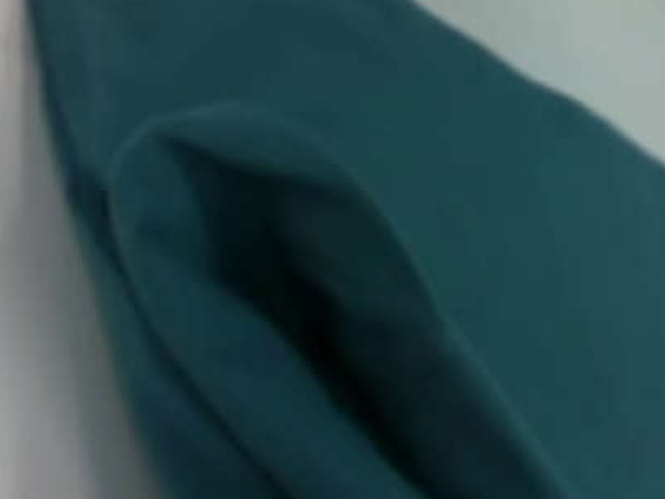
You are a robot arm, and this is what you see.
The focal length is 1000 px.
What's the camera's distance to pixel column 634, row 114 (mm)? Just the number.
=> 640
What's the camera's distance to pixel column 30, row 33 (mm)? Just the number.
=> 306
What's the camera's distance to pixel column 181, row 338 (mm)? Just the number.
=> 255
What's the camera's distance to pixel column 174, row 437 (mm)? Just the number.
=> 238
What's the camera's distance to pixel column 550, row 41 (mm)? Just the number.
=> 615
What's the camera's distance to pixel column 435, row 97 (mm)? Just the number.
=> 460
